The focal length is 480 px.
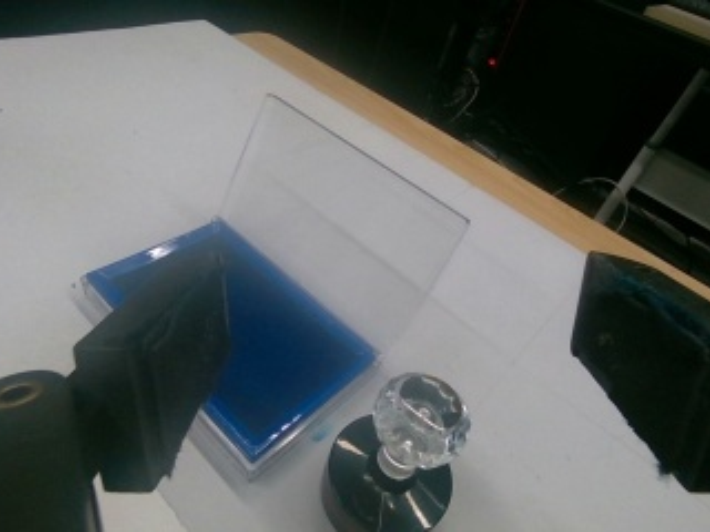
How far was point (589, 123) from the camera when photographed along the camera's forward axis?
63.70 inches

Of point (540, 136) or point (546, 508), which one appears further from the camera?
point (540, 136)

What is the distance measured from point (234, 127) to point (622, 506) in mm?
382

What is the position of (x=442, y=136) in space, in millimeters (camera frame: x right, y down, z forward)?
(97, -144, 531)

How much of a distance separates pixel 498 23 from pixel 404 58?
53.2 centimetres

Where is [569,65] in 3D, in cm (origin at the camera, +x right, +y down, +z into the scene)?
(74.0, -69.4, 164.2)

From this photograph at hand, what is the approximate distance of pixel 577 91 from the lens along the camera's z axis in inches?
64.30

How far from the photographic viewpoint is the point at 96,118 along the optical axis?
0.381 metres

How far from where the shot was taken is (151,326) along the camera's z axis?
0.223 ft

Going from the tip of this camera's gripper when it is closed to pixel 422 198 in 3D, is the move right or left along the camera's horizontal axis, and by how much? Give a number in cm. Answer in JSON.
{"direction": "right", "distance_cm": 2.2}

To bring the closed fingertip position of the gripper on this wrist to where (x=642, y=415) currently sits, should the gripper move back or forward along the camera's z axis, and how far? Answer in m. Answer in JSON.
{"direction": "back", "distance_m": 0.034}

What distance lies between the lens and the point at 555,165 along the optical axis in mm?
1771

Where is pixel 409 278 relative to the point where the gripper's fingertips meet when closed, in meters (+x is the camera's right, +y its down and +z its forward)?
(0.017, 0.000, 0.136)

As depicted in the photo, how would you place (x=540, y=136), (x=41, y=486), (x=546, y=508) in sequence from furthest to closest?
(x=540, y=136), (x=546, y=508), (x=41, y=486)

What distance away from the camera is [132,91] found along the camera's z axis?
0.423 meters

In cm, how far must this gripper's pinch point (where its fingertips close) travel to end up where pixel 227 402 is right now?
13.3

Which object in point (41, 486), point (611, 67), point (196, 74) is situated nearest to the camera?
point (41, 486)

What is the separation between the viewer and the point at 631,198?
158.8cm

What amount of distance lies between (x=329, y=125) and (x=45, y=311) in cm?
29.5

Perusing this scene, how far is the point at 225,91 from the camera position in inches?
18.13

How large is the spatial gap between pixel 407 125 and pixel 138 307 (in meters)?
0.495

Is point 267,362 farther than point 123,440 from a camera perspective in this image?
Yes

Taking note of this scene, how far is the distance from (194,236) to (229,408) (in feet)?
0.380

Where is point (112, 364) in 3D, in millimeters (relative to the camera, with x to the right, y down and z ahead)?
(-31, 13, 62)

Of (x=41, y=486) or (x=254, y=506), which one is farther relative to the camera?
(x=254, y=506)

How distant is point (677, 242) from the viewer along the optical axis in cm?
157.3

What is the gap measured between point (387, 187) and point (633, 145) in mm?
1561
